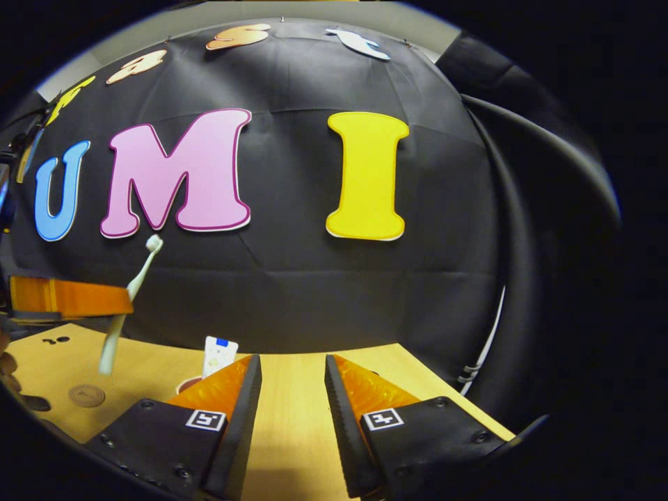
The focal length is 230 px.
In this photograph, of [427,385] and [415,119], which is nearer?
[427,385]

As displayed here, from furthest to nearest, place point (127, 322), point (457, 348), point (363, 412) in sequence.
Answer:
1. point (457, 348)
2. point (127, 322)
3. point (363, 412)

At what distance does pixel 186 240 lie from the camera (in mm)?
376

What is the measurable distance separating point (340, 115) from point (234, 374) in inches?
20.29

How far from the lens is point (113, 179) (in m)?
0.283

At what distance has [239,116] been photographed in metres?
0.364

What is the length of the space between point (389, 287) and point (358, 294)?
2.94 inches

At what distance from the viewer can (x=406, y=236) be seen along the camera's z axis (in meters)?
0.476

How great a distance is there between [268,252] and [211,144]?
0.286 metres

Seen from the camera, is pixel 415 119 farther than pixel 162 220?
Yes

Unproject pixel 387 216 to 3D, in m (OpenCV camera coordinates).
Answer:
(0.115, -0.081, 0.456)

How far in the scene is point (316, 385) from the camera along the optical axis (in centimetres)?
35.1

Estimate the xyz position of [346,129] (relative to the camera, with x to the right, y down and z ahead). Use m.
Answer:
(0.039, -0.288, 0.406)

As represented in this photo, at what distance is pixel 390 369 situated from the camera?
404 mm

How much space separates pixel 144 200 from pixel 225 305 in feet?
1.041

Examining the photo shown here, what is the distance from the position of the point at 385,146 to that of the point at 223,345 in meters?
0.506

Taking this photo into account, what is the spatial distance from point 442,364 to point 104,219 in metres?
0.998

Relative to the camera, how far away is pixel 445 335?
52.0 cm

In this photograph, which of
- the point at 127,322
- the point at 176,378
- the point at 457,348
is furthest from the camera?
the point at 457,348

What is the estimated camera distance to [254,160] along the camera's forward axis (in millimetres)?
390

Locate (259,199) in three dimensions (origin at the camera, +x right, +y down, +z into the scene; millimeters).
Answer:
(-142, -115, 405)

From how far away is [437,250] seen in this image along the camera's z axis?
0.490 meters

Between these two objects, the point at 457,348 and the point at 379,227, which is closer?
the point at 379,227
